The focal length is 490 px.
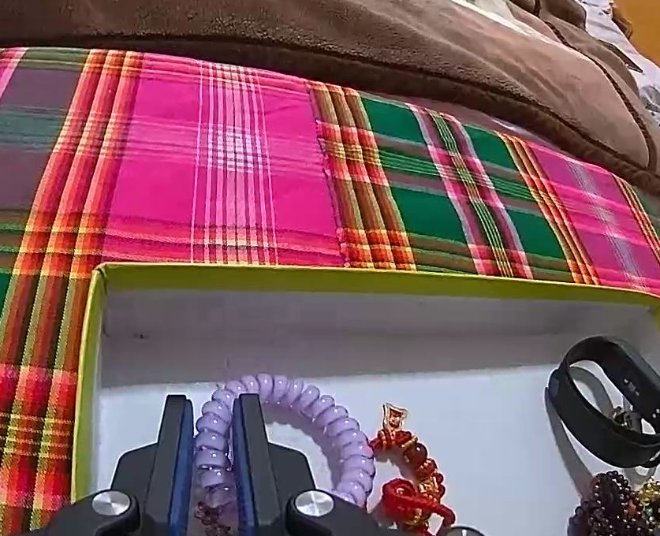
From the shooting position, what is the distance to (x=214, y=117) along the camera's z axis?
0.222m

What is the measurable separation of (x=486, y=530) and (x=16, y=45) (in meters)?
0.557

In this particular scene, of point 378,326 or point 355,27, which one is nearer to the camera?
point 378,326

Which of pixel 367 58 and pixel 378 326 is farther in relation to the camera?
pixel 367 58

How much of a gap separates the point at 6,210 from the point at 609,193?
41.2 centimetres

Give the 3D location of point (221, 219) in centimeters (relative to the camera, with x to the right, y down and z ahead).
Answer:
(-4.2, -1.9, 18.6)

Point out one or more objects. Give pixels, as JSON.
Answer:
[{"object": "dark bead bracelet", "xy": [609, 512]}, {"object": "lilac spiral band", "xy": [333, 426]}]

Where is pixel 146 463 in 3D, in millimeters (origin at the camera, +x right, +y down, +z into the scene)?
(-36, 40, 87)

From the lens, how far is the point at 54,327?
132mm

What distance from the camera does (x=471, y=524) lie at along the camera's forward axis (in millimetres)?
143

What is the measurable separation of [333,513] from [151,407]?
76mm

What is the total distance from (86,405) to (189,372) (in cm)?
4.5

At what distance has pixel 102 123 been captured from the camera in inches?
7.69

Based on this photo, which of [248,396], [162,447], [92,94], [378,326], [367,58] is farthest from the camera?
[367,58]

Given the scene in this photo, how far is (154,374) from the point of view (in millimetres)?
135

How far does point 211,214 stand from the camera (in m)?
0.185

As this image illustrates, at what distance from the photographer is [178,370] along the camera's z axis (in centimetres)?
13.8

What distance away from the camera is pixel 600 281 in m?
0.265
